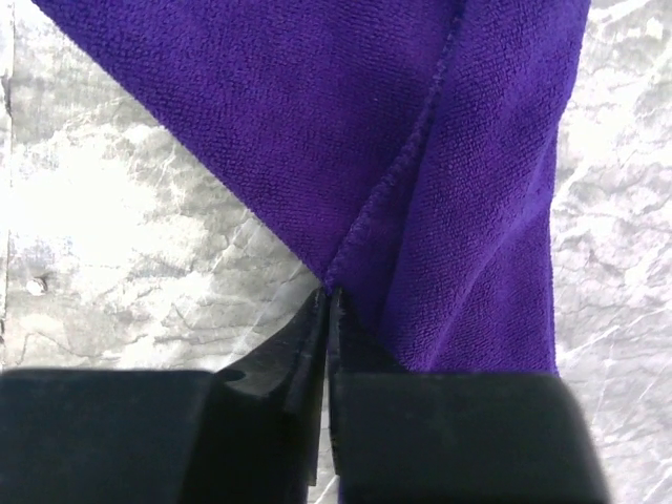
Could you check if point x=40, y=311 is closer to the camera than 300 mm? Yes.
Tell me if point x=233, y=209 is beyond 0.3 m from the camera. No.
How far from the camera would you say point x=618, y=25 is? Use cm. 14.8 cm.
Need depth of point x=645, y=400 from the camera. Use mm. 235 mm.
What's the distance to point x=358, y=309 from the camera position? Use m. 0.143 m.
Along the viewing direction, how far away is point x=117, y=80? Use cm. 10.4 cm.
